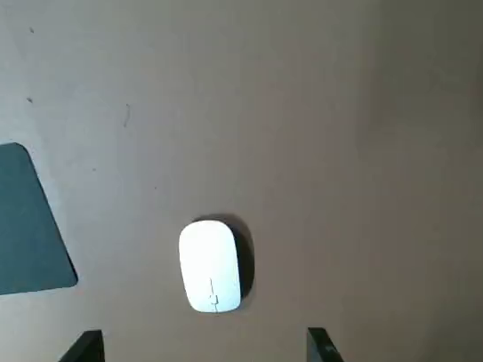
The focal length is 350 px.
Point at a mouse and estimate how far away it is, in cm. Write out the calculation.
Location: (206, 243)
Edges: (181, 270), (237, 263)
Size in pixels = sqrt((237 - 181)**2 + (270 - 263)**2) = 56 px
Real size ~ 5.7 cm
Depth = focal length * real size / size in pixels = 350 * 5.7 / 56 = 35.6 cm
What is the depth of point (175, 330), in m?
0.41
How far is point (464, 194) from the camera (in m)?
0.33
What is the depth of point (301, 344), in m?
0.41
